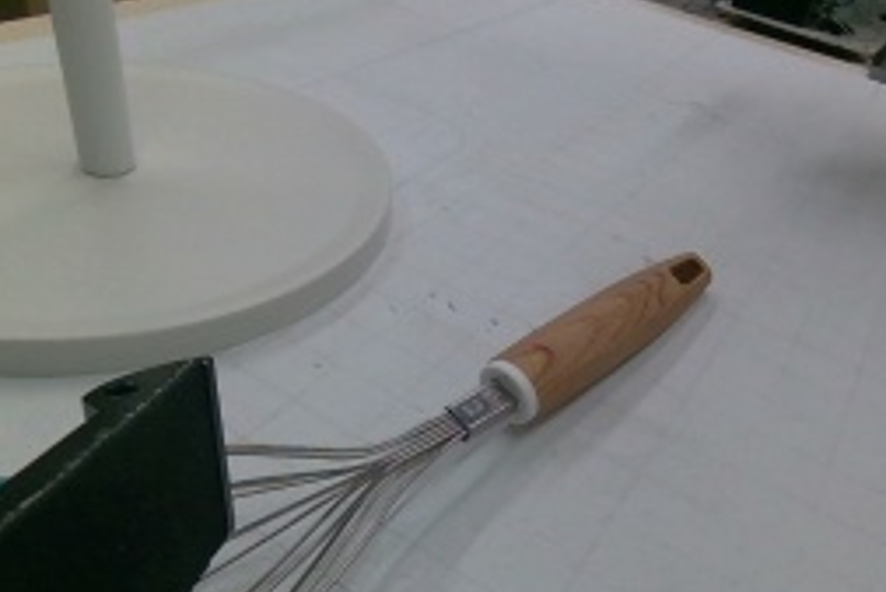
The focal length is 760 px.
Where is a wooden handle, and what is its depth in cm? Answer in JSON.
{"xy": [572, 352], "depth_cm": 22.6}
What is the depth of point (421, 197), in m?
0.325
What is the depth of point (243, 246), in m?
0.257
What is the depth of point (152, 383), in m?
0.083
